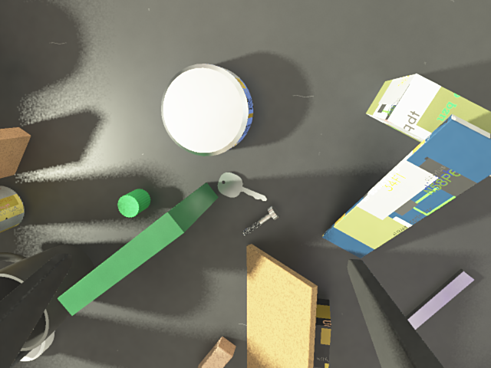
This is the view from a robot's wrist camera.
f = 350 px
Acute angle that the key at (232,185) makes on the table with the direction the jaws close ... 19°
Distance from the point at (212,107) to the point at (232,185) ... 88 millimetres
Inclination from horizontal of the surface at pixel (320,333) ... 0°
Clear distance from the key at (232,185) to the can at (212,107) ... 23 millimetres
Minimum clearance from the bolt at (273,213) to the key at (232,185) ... 8 millimetres
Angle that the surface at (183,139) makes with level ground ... 0°
